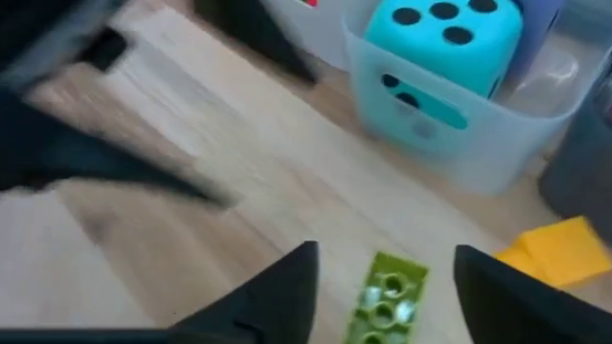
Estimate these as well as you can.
[request] A scan reads the image's pixels row by row starting from the top. Which does it reach first, the teal die at (444, 40) or the small green plastic brick at (382, 318)?
[reply] The teal die
[request] If the photo were cut vertically halfway between the yellow plastic brick at (557, 252) and the teal die at (444, 40), would the yellow plastic brick at (557, 252) be on the right or left piece?
[reply] Right
[request] In the camera view, does sliding the teal die at (444, 40) toward the yellow plastic brick at (557, 252) mean moving it left or right?
[reply] Right
